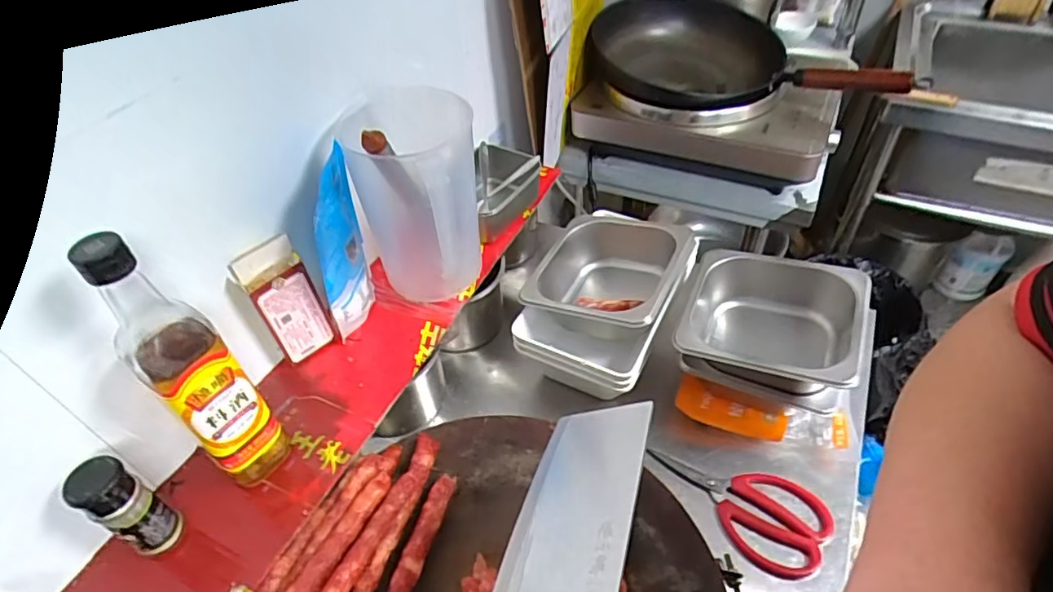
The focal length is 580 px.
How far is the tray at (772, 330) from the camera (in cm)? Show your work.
Edge pixels: (685, 307), (863, 337)
Actual span ≈ 19.5 cm
Apparent span = √((863 - 685)² + (337 - 307)²) = 181 px
Depth = focal length · actual span / apparent span = 580 · 19.5 / 181 = 62.5 cm
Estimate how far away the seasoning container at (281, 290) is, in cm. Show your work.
Edge pixels: (253, 246), (314, 353)
Actual span ≈ 12.6 cm
Apparent span = √((314 - 253)² + (353 - 246)²) = 123 px
Depth = focal length · actual span / apparent span = 580 · 12.6 / 123 = 59.4 cm
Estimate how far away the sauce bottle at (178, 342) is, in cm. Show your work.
Edge pixels: (76, 241), (277, 464)
Actual span ≈ 23.8 cm
Apparent span = √((277 - 76)² + (464 - 241)²) = 300 px
Depth = focal length · actual span / apparent span = 580 · 23.8 / 300 = 46.0 cm
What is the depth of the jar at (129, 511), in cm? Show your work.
Edge pixels: (72, 470), (178, 540)
Actual span ≈ 10.1 cm
Apparent span = √((178 - 72)² + (540 - 470)²) = 127 px
Depth = focal length · actual span / apparent span = 580 · 10.1 / 127 = 46.1 cm
